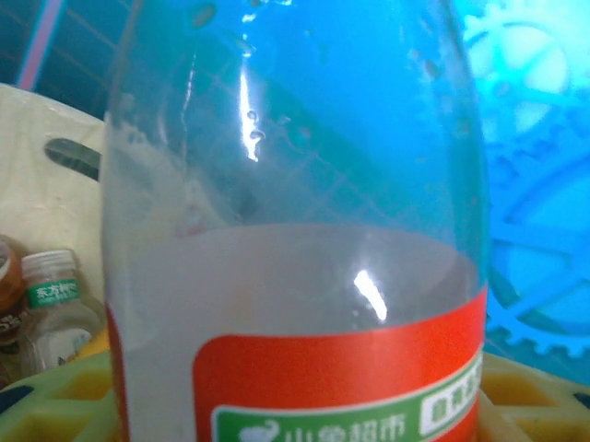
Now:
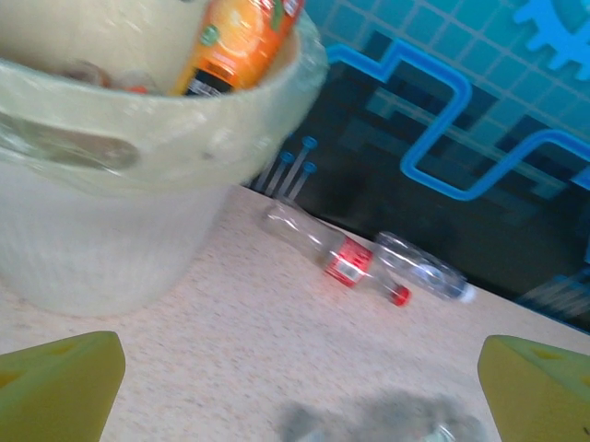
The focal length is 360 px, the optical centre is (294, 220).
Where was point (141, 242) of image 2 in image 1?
out of view
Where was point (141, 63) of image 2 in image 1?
[68, 243]
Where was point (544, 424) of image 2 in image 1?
on the gripper
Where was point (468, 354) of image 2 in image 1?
out of view
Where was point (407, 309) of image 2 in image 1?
out of view
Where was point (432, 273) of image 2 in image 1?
out of view
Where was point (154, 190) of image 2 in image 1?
out of view
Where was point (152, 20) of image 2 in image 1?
[93, 211]
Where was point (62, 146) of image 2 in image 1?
out of view
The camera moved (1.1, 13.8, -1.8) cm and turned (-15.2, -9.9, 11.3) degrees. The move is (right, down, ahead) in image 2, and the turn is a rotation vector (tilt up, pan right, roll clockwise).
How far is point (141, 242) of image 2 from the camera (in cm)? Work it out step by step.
In image 1: out of view, so can't triangulate
Estimated depth ≈ 27.6 cm
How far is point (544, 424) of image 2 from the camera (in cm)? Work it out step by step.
In image 1: it moves with the camera, so can't triangulate
Estimated depth ≈ 7.0 cm
